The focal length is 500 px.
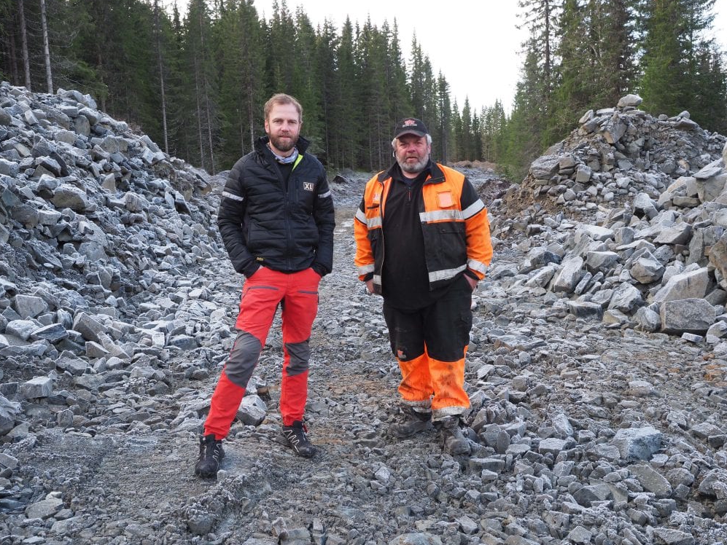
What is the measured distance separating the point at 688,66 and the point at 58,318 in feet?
96.7

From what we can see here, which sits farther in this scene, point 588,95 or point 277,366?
point 588,95

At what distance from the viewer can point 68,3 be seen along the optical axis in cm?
2896

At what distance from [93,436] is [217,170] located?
4209 centimetres

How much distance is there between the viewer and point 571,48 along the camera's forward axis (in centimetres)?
2639

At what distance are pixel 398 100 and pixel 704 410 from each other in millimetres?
61567

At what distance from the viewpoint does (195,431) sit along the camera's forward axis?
14.3 feet

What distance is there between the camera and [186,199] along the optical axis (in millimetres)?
15217

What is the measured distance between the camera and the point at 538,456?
385 centimetres

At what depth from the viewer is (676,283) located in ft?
23.5

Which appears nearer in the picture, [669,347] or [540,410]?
[540,410]

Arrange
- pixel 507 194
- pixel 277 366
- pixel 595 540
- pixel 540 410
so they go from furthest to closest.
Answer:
pixel 507 194, pixel 277 366, pixel 540 410, pixel 595 540

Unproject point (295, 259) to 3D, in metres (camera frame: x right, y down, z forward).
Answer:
(-0.53, -0.11, 3.91)

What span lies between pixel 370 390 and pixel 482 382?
1.23 m

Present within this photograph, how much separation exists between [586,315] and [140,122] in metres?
36.1

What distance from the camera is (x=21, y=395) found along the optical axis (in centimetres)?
472

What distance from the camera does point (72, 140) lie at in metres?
11.8

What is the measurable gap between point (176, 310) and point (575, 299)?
6.62 metres

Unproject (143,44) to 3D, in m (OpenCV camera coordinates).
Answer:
(-16.60, -17.23, 37.78)

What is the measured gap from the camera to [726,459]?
376cm

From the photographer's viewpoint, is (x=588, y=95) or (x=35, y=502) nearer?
(x=35, y=502)

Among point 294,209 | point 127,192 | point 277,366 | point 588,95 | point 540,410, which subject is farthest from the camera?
point 588,95

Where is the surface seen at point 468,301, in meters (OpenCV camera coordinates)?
(0.87, 0.24, 4.14)
